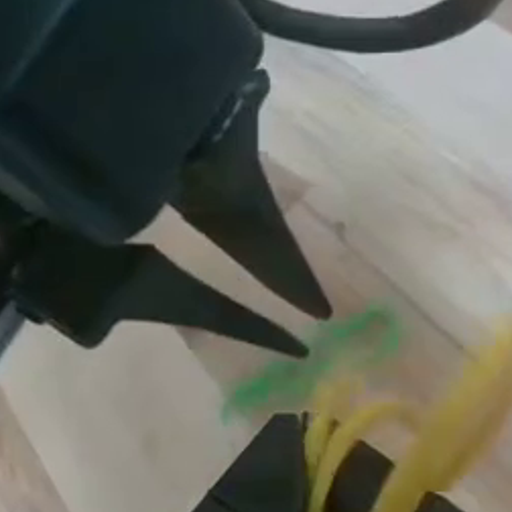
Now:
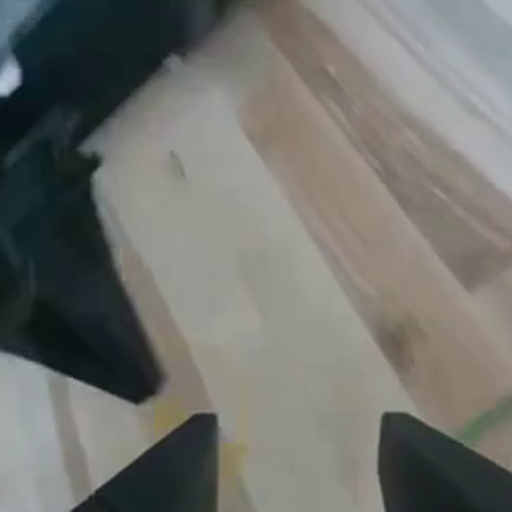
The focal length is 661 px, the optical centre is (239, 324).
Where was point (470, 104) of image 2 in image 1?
hidden
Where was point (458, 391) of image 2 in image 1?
[246, 350]
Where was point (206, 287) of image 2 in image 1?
out of view
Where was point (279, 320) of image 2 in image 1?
hidden
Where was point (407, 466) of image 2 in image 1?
on the gripper
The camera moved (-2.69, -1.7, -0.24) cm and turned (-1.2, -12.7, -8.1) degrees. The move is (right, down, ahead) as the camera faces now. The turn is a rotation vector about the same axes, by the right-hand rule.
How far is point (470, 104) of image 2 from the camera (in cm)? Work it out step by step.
Match in image 1: hidden, so can't triangulate
Estimated depth: about 30.0 cm
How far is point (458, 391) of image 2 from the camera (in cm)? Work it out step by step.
Match in image 1: (246, 350)
Lens distortion: small
With the camera's turn undone = (246, 350) rotated by (1.2, 12.7, 8.1) degrees = (392, 348)
Shift in x = 392 - 458 = -66 px
Pixels from centre = 392 - 239 = 153 px
Depth = (focal length * move right - pixels from centre * move ahead) / shift = (661 * (-2.69) - 153 * (-0.24)) / (-66) = (-1778.09 - (-36.72)) / (-66) = -1741.37 / (-66) = 26.4 cm
